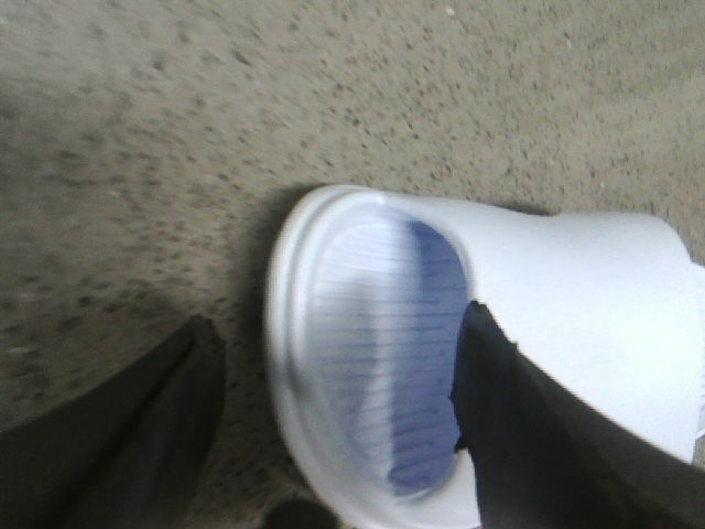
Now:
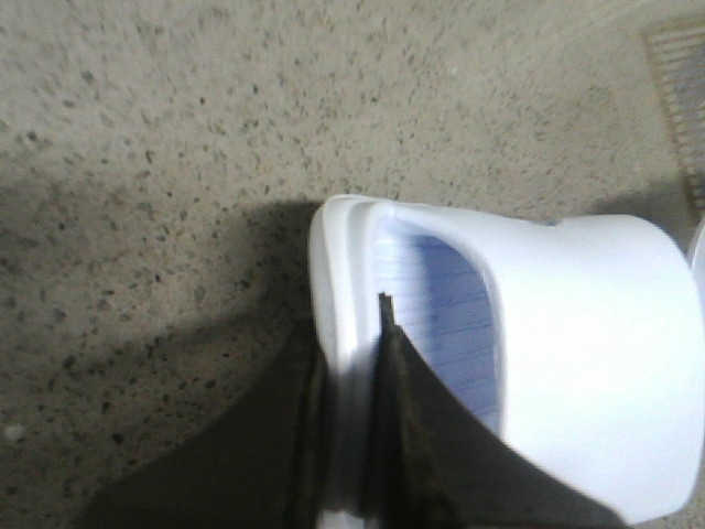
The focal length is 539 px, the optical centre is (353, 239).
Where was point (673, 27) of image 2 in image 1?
out of view
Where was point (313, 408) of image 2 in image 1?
on the gripper
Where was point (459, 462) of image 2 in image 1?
on the gripper
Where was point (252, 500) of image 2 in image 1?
on the gripper
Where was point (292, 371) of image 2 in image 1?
on the gripper
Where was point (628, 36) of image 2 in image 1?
out of view
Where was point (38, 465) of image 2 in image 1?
out of view
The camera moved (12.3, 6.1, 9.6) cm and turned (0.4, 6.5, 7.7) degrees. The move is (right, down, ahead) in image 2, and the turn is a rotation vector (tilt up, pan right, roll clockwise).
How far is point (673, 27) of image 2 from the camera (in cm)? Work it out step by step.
Match in image 1: out of view, so can't triangulate
Depth by eye ≈ 44.3 cm
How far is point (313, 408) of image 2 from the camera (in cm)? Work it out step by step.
Match in image 1: it moves with the camera, so can't triangulate
Depth by eye ≈ 9.4 cm
